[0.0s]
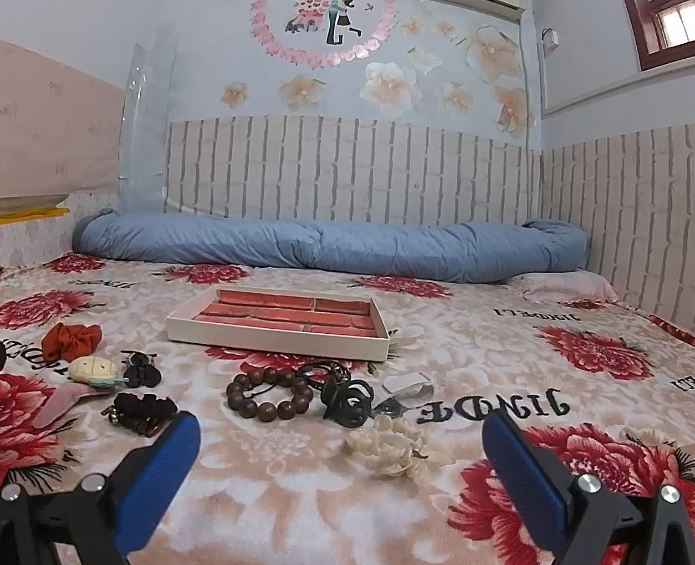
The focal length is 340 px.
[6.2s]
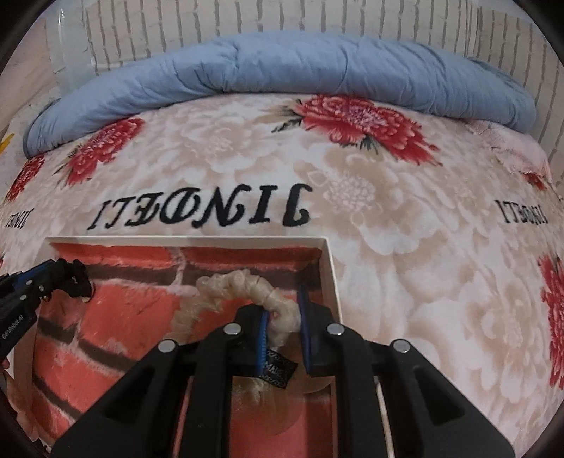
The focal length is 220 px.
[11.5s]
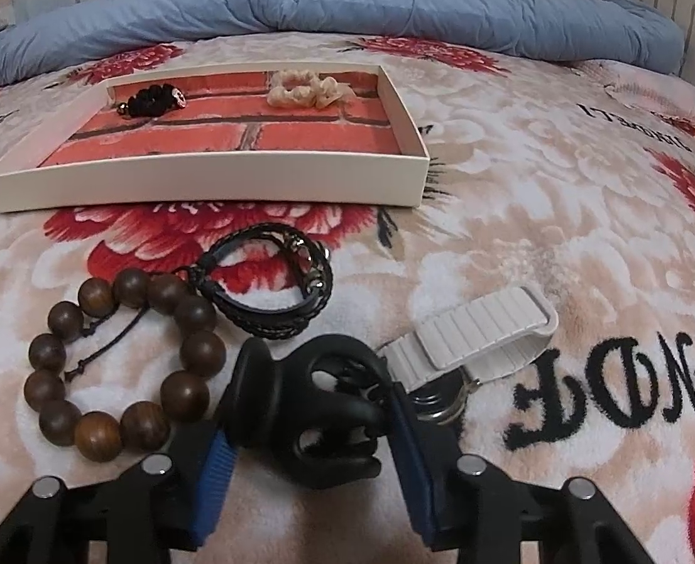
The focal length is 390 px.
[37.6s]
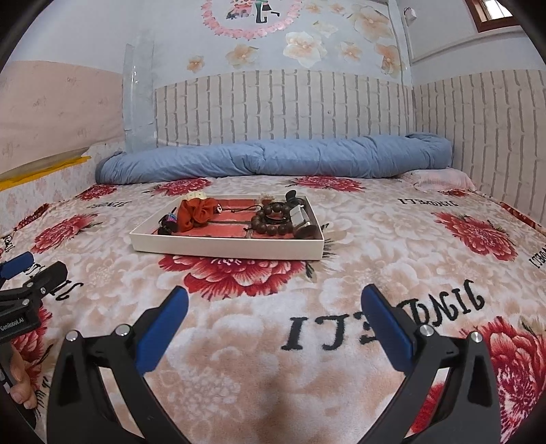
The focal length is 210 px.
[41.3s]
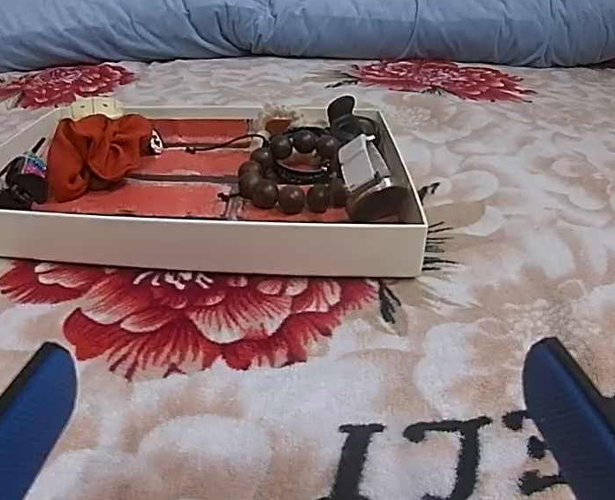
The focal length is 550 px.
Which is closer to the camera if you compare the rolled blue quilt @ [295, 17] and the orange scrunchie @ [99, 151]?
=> the orange scrunchie
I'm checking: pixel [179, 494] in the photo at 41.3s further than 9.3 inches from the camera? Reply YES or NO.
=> NO
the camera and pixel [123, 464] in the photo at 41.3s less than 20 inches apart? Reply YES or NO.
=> YES
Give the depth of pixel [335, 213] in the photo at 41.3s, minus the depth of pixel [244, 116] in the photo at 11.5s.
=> 2 inches
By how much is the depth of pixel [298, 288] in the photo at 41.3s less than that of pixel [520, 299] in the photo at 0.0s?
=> 25 inches
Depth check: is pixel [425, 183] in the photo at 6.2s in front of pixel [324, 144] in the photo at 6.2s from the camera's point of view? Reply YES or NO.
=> YES
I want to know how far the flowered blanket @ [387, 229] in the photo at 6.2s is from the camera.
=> 7 inches
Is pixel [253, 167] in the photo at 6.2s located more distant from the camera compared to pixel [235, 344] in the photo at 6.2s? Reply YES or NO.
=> YES
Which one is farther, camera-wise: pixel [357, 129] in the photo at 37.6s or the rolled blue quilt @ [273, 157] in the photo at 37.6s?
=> pixel [357, 129] in the photo at 37.6s
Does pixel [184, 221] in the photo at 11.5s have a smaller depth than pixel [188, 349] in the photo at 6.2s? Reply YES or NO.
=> NO
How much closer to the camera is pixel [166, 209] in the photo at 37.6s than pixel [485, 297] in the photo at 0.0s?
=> 19 inches
